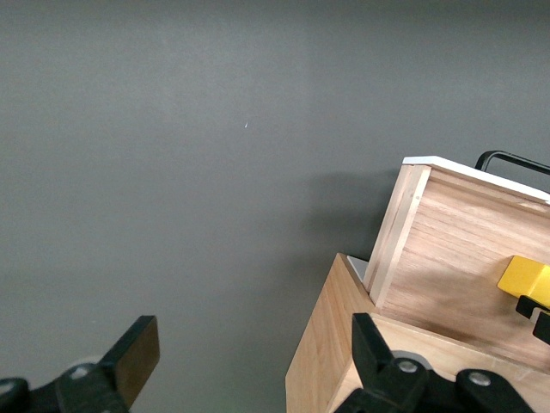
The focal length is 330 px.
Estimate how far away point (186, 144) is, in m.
0.52
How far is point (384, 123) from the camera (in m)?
0.51
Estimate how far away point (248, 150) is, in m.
0.52
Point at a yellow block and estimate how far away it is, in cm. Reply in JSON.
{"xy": [526, 277], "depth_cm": 41.0}
